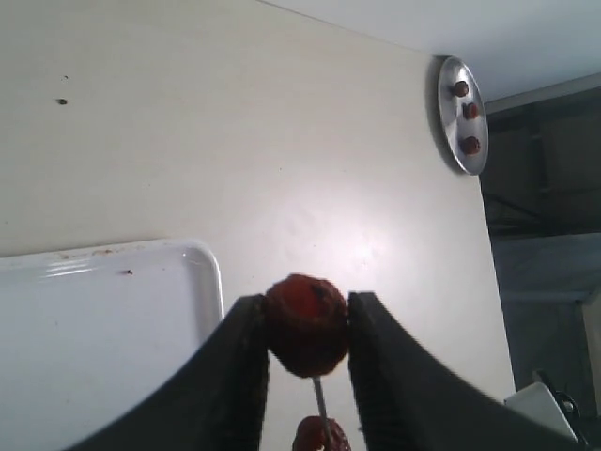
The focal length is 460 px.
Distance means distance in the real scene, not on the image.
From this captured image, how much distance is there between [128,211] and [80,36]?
0.118 metres

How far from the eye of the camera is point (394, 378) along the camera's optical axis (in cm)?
7.7

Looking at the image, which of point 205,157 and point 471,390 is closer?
point 471,390

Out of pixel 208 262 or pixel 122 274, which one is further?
pixel 208 262

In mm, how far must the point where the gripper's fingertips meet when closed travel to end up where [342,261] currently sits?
382

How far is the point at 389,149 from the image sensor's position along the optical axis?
23.93 inches

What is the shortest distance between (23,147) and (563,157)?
284.0cm

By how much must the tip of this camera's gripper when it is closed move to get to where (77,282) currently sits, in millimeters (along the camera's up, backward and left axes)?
(-16, -163, 136)

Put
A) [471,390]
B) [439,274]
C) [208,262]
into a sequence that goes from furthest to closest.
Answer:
[439,274], [208,262], [471,390]

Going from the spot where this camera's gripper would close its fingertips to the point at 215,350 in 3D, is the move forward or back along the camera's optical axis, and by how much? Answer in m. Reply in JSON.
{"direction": "back", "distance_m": 0.032}

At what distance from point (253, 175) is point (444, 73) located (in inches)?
19.06

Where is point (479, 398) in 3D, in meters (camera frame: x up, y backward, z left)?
(-0.029, -0.070, -0.027)

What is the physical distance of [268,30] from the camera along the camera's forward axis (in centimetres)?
45.1

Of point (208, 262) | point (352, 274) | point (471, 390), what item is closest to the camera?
point (471, 390)

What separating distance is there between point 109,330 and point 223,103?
0.201m

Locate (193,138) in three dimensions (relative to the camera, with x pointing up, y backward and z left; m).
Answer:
(0.052, -0.366, 0.084)

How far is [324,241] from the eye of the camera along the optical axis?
18.83 inches

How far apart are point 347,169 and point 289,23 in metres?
0.168

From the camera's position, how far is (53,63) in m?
0.290

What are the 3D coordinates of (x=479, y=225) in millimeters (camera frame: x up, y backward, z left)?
(-37, -817, -317)

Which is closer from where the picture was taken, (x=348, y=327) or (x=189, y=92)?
(x=348, y=327)

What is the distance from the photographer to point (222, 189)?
38.2cm

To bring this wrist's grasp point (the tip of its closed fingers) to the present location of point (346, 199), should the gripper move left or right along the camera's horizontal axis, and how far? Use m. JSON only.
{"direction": "right", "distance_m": 0.051}

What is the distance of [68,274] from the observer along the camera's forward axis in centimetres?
27.9

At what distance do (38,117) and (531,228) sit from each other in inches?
91.10

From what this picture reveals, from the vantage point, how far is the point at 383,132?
600mm

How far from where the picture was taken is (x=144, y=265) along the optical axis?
1.040 ft
